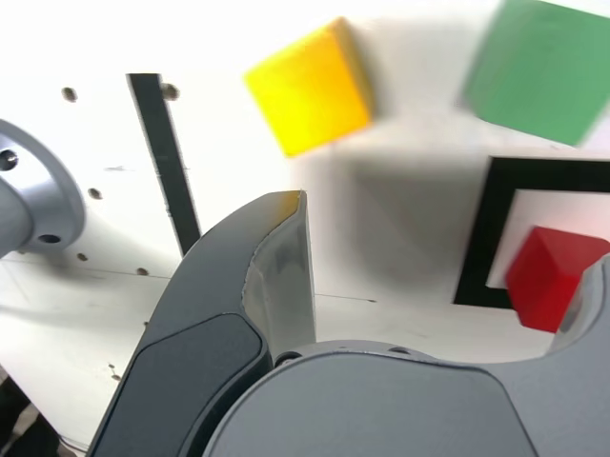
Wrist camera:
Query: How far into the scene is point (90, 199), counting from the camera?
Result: 10.1 inches from the camera.
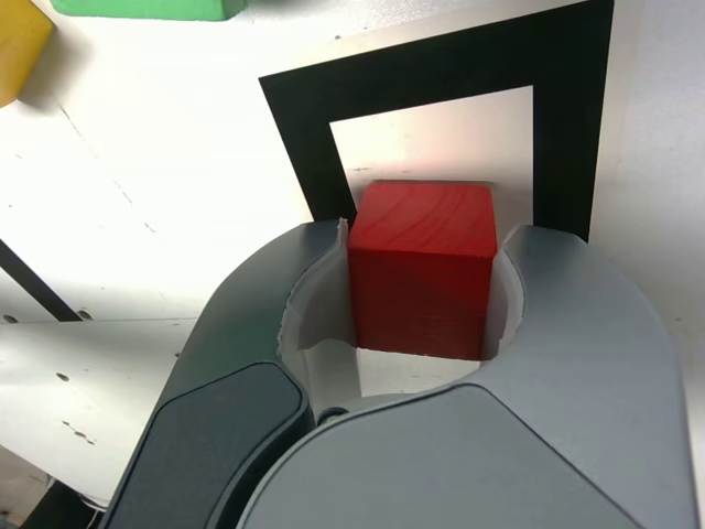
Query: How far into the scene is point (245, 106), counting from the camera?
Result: 5.5 inches from the camera.
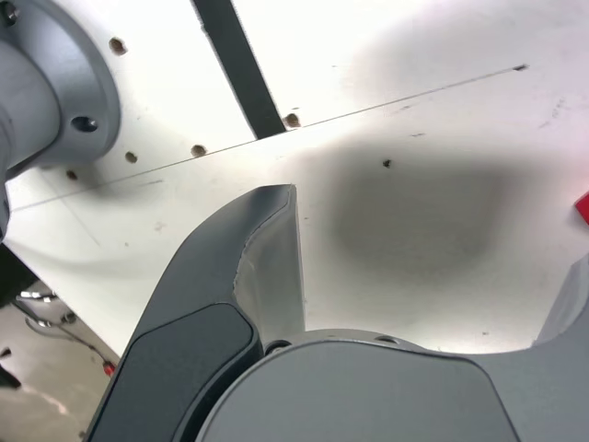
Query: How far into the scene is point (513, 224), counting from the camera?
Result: 8.3 inches from the camera.
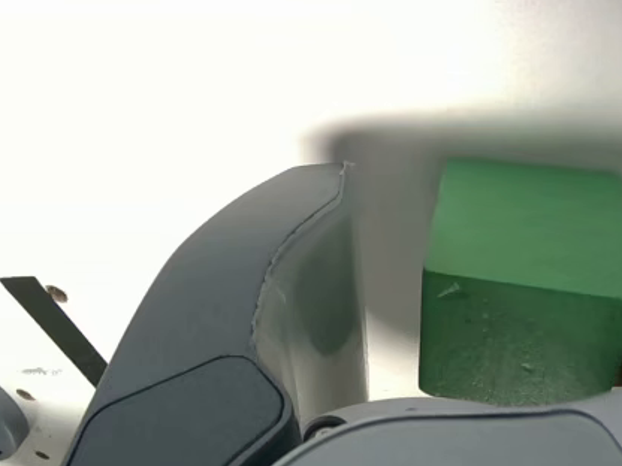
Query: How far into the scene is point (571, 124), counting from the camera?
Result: 4.8 inches from the camera.
